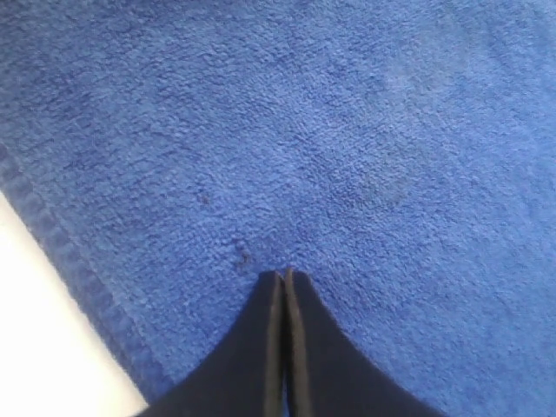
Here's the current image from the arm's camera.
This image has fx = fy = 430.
- Which is nearer to the camera, would you say: the spot at pixel (372, 320) or the spot at pixel (553, 29)?
- The spot at pixel (372, 320).
- what's the real distance the spot at pixel (314, 373) to the spot at pixel (175, 39)
A rough figure will do.
- Approx. 4in.
- Between the spot at pixel (553, 29) and the spot at pixel (354, 44), how far is it? A rough figure will do.
- Approx. 4in.
- Report the depth value at the spot at pixel (218, 359). A rough figure will do.
- Approx. 3in.
